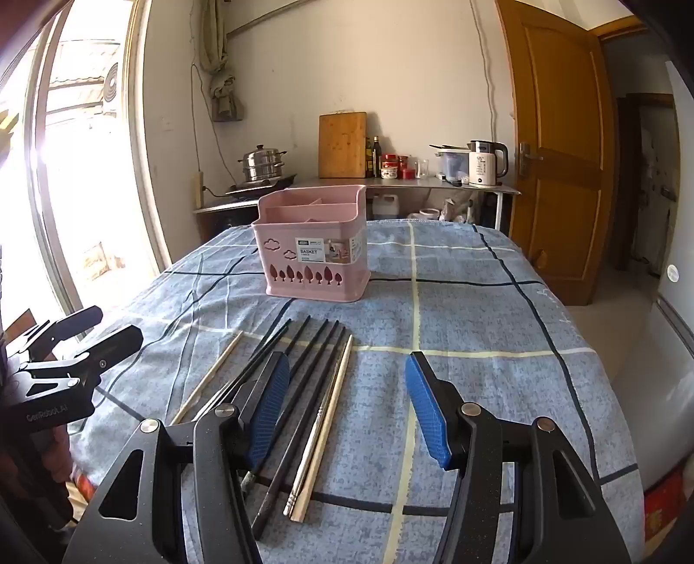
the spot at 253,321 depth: 33.0 cm
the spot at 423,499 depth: 13.1 cm
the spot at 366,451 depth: 17.1 cm
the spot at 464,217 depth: 148.0 cm
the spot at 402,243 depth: 53.5 cm
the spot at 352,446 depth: 17.6 cm
